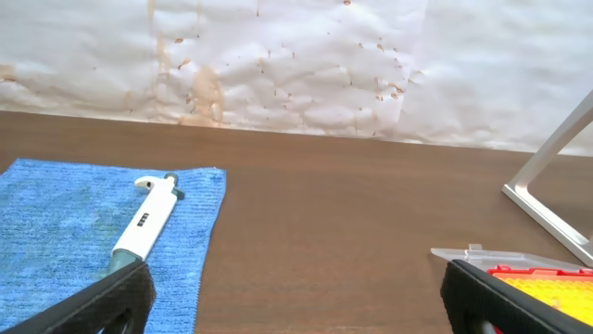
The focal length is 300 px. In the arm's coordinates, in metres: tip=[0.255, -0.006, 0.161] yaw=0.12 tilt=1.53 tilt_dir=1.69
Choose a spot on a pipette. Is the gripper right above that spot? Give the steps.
Pipette: pixel (146, 223)
Spot straight below the gripper: below the image
Error right in the image ≈ -0.147 m
Error up in the image ≈ 0.172 m
Image right, in the arm's axes = (cos(yaw), sin(yaw)) = (cos(0.12), sin(0.12)) = (0.993, 0.120)
Image up, in the arm's axes = (-sin(yaw), cos(yaw)) = (-0.120, 0.993)
Move = error right × image right + error up × image up = -0.147 × (0.993, 0.120) + 0.172 × (-0.120, 0.993) = (-0.167, 0.153) m
Target = tip + move = (0.255, -0.006) + (-0.167, 0.153) = (0.088, 0.147) m
Distance to move = √((-0.167)² + 0.153²) = 0.226 m
Lined up (within 0.02 m)? 0.226 ≥ 0.02, so no
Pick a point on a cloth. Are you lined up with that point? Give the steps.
Cloth: pixel (56, 233)
Spot straight below the gripper: below the image
Error right in the image ≈ -0.245 m
Error up in the image ≈ 0.160 m
Image right, in the arm's axes = (cos(yaw), sin(yaw)) = (cos(0.12), sin(0.12)) = (0.993, 0.120)
Image up, in the arm's axes = (-sin(yaw), cos(yaw)) = (-0.120, 0.993)
Move = error right × image right + error up × image up = -0.245 × (0.993, 0.120) + 0.160 × (-0.120, 0.993) = (-0.262, 0.129) m
Target = tip + move = (0.255, -0.006) + (-0.262, 0.129) = (-0.007, 0.123) m
Distance to move = √((-0.262)² + 0.129²) = 0.292 m
Lined up (within 0.02 m)? 0.292 ≥ 0.02, so no
